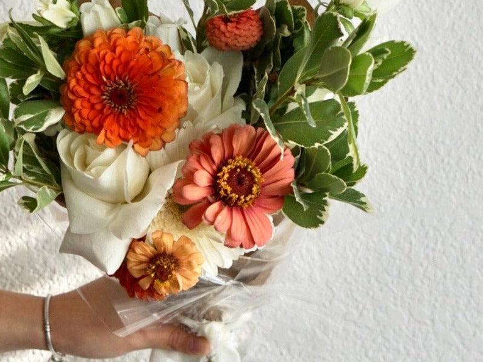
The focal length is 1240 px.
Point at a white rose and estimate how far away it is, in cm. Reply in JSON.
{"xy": [108, 197], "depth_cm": 73.1}
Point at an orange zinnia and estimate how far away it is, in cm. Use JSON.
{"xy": [125, 89], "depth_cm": 71.0}
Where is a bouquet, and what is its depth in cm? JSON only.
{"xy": [180, 121], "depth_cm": 73.6}
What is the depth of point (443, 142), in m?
0.995
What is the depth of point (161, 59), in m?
0.710
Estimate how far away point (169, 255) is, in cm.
72.8
